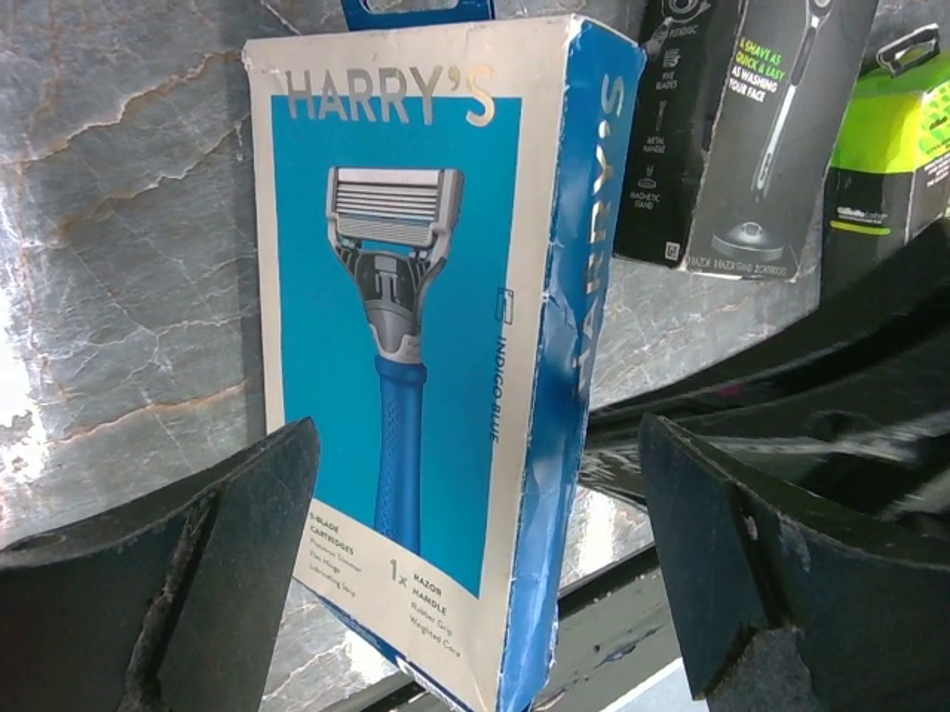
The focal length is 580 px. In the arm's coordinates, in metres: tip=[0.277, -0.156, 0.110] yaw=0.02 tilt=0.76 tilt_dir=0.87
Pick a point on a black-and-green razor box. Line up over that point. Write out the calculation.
Black-and-green razor box: pixel (888, 171)
Going straight down, the gripper lands at: (477, 430)
Offset right in the picture ≈ 0.327 m
Offset up in the picture ≈ 0.057 m
Picture right, in the arm's axes = (cos(yaw), sin(yaw)) = (cos(0.02), sin(0.02)) = (1.000, 0.020)
Picture up, in the arm's axes = (-sin(yaw), cos(yaw)) = (-0.020, 1.000)
Move = offset right × picture right + offset up × picture up = 0.327 × (1.000, 0.020) + 0.057 × (-0.020, 1.000) = (0.326, 0.064) m
New position = tip + move = (0.277, -0.156) + (0.326, 0.064) = (0.603, -0.092) m
Length of the move = √(0.326² + 0.064²) = 0.332 m
Lined up before the move (within 0.02 m)? 0.332 ≥ 0.02, so no
